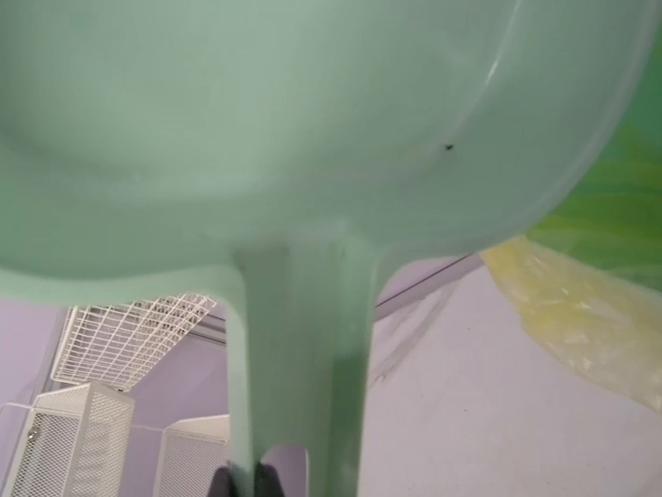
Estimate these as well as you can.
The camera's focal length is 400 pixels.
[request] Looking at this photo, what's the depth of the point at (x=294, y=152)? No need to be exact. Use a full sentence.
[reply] The point at (x=294, y=152) lies at roughly 0.10 m from the camera.
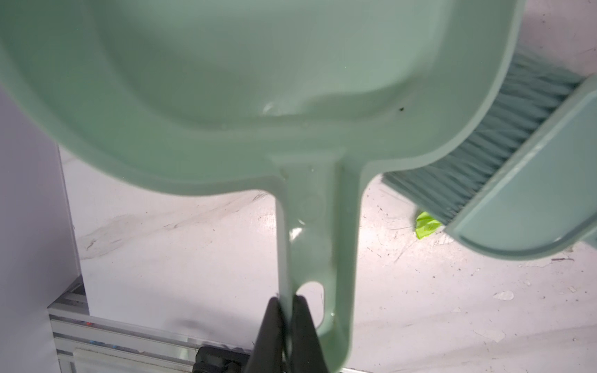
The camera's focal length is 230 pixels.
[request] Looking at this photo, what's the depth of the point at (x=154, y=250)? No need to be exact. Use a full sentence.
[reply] The point at (x=154, y=250) lies at roughly 0.27 m from the camera.
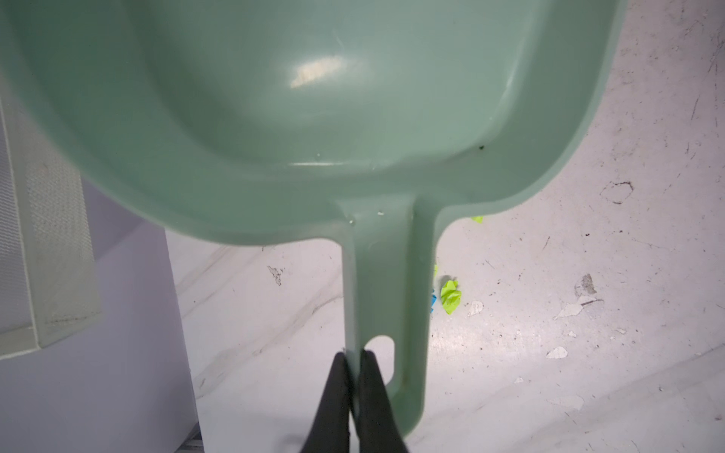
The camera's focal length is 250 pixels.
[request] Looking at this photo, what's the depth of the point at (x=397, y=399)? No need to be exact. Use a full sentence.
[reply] The point at (x=397, y=399) lies at roughly 0.10 m from the camera.
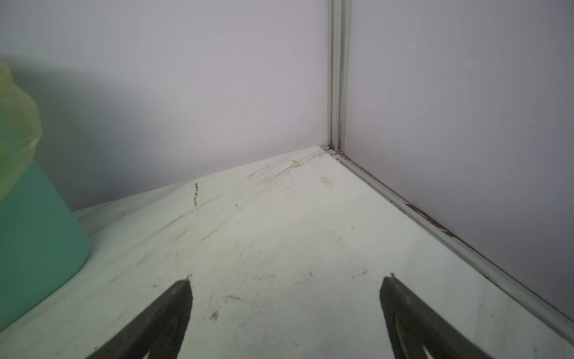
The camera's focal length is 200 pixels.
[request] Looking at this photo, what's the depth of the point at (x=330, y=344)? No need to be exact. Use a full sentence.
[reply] The point at (x=330, y=344) lies at roughly 0.17 m from the camera.
